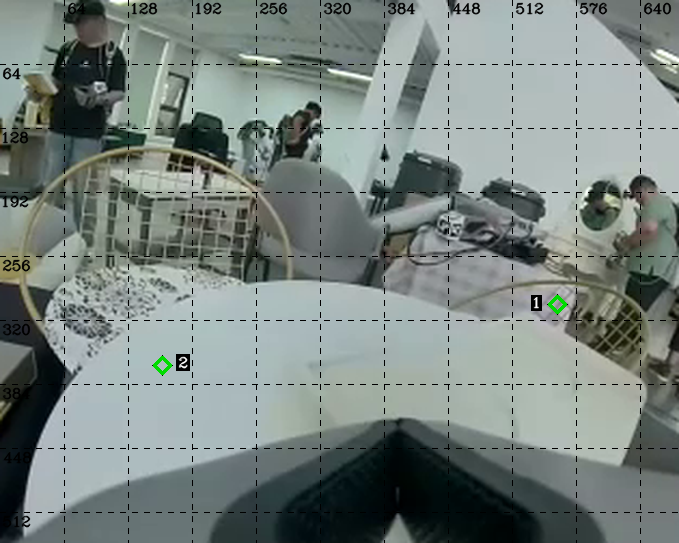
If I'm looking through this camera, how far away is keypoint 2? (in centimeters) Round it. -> 23 cm
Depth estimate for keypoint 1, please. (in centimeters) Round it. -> 98 cm
